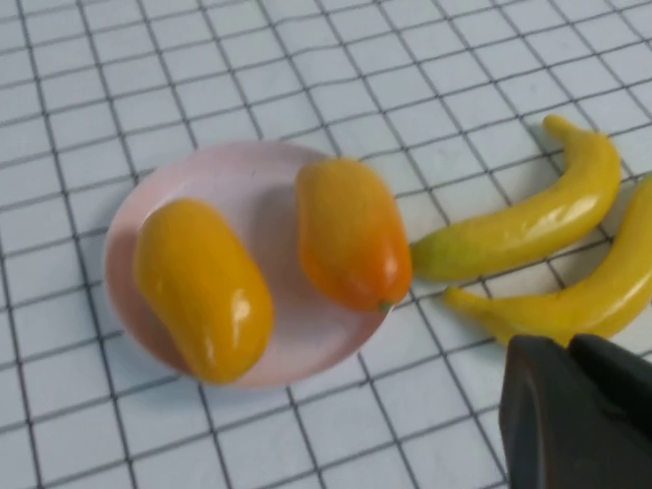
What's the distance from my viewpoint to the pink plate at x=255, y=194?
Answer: 42.3 cm
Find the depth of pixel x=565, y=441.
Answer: 7.5 cm
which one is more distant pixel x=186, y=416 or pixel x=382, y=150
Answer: pixel x=382, y=150
